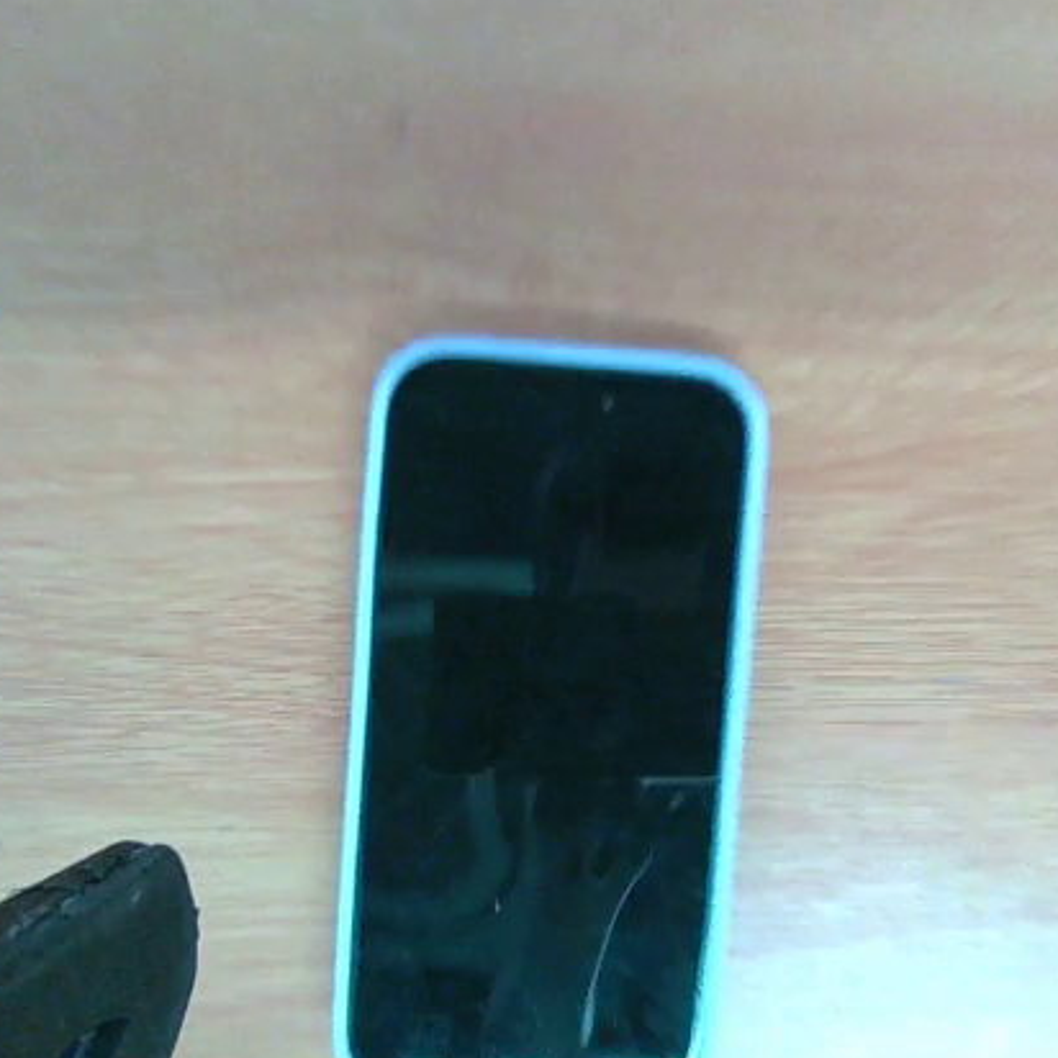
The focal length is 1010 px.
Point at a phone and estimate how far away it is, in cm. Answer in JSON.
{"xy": [561, 561], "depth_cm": 19.4}
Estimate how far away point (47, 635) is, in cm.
20.2
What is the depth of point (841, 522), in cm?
20.6
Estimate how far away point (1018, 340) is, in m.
0.20
